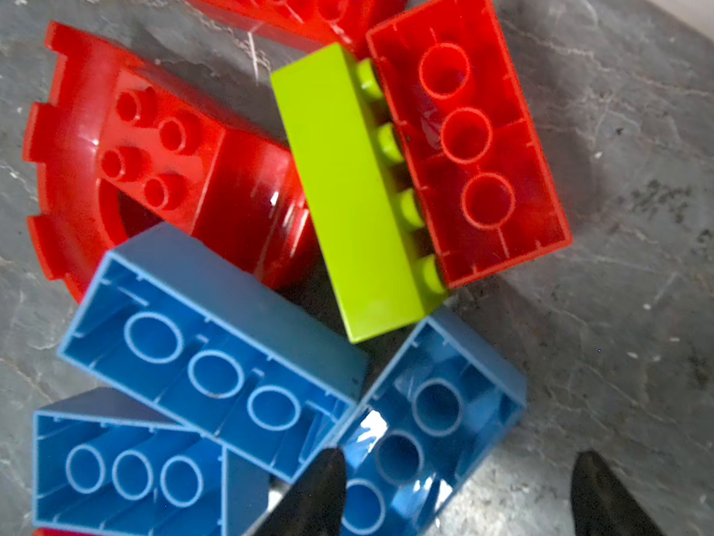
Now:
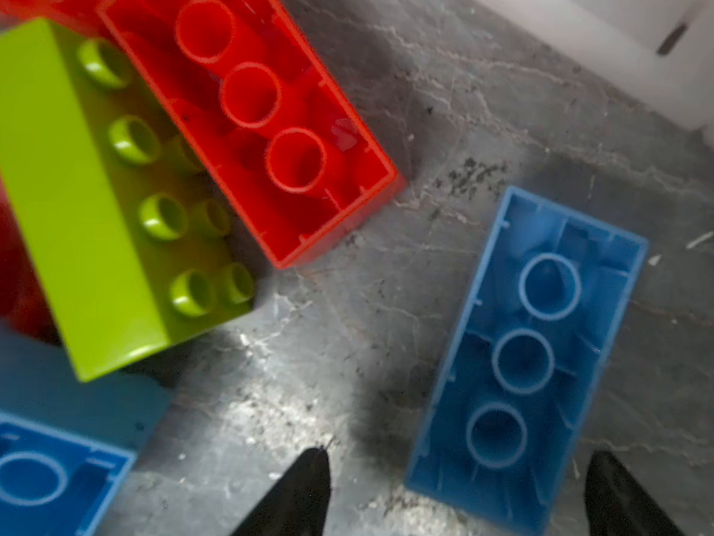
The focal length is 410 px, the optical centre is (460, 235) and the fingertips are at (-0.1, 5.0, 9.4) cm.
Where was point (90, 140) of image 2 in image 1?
[369, 144]
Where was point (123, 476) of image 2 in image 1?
[343, 419]
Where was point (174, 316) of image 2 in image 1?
[426, 294]
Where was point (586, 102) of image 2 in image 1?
out of view
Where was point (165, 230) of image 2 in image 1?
[417, 220]
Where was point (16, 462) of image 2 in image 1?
[269, 393]
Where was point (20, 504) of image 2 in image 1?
[263, 427]
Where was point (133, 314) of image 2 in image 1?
[391, 288]
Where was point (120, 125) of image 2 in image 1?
[385, 131]
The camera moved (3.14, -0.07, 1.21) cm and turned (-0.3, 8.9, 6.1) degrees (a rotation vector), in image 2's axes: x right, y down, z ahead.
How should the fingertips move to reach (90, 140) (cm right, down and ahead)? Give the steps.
In image 1: (369, 144)
Lens distortion: small
Corrected for the turn = (369, 144) rotated by (0.3, -8.9, -6.1) degrees = (289, 151)
Shift in x = 289 - 90 = 199 px
Pixels from centre = 289 - 460 = -171 px
Depth = (focal length * move right - pixels from centre * move ahead) / shift = (410 * 3.14 - (-171) * 1.21) / 199 = (1287.4 - (-206.91)) / 199 = 1494.31 / 199 = 7.5 cm
Right of the camera = (x - centre x) * depth / focal length = (90 - 460) * 7.5 / 410 = -6.8 cm
Down from the camera = (y - centre y) * depth / focal length = (140 - 235) * 7.5 / 410 = -1.7 cm
Offset = (right, down, depth) - fingertips = (-6.8, -1.7, 7.5) - (-0.1, 5.0, 9.4) = (-6.7, -6.7, -1.9) cm
Would the fingertips close on that exact spot? no
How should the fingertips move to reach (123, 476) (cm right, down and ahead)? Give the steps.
In image 1: (343, 419)
Lens distortion: small
Corrected for the turn = (343, 419) rotated by (0.3, -8.9, -6.1) degrees = (293, 442)
Shift in x = 293 - 123 = 170 px
Pixels from centre = 293 - 460 = -167 px
Depth = (focal length * move right - pixels from centre * move ahead) / shift = (410 * 3.14 - (-167) * 1.21) / 170 = (1287.4 - (-202.07)) / 170 = 1489.47 / 170 = 8.8 cm
Right of the camera ≈ -7.2 cm
Down from the camera ≈ 4.8 cm
Offset = (right, down, depth) - fingertips = (-7.2, 4.8, 8.8) - (-0.1, 5.0, 9.4) = (-7.1, -0.2, -0.6) cm
Would the fingertips close on that exact spot? no
